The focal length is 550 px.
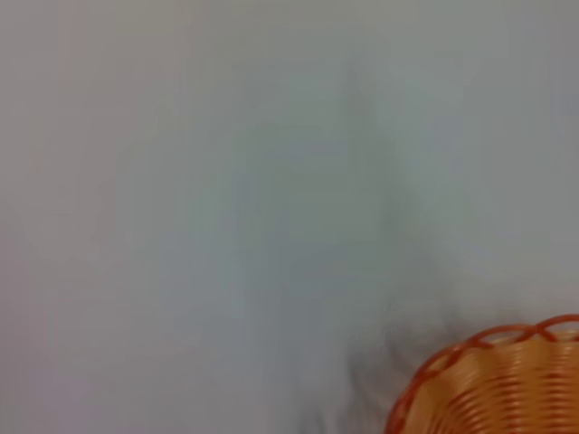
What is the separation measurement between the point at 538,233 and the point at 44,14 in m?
0.301

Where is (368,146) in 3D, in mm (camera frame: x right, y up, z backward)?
(43, 42, -299)

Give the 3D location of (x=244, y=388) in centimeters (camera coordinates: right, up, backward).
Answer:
(-2.2, -8.4, -28.1)

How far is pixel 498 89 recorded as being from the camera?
11.84 inches

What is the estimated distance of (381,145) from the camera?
0.298 meters

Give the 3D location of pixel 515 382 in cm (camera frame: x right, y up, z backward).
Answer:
(10.5, -7.4, -25.9)

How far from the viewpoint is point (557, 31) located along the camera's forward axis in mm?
305

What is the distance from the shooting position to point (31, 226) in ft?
1.004

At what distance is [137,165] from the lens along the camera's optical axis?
30.7 cm

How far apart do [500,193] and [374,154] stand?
6.8 centimetres

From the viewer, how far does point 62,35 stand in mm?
324

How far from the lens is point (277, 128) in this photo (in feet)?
0.999

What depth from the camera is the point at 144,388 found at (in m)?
0.285

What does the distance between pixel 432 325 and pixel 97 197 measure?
0.191 metres

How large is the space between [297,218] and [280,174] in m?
0.026

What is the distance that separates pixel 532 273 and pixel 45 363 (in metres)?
0.254

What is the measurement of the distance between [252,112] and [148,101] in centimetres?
6.0

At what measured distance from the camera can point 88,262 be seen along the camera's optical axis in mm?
300
